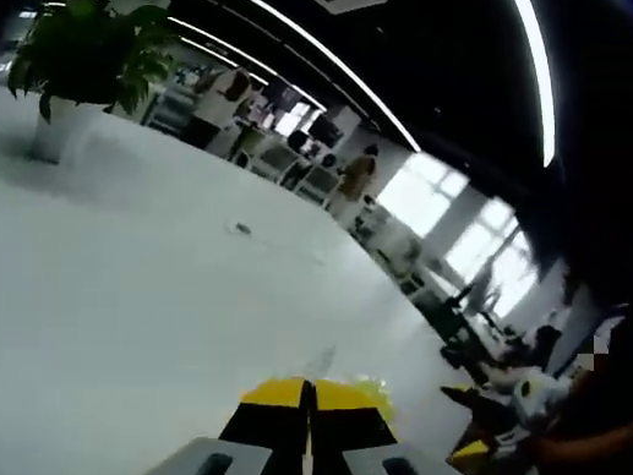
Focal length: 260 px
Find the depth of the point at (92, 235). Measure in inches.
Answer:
~9.8 inches.
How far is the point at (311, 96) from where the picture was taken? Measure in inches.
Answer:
~227.2 inches.
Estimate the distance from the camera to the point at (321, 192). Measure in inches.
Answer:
~135.0 inches.
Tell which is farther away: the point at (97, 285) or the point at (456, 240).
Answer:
The point at (456, 240).
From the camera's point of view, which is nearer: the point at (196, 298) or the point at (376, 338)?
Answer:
The point at (196, 298).
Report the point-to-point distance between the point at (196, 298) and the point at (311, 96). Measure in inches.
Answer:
~257.7 inches.
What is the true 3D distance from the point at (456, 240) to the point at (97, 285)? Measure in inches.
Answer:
~200.8 inches.
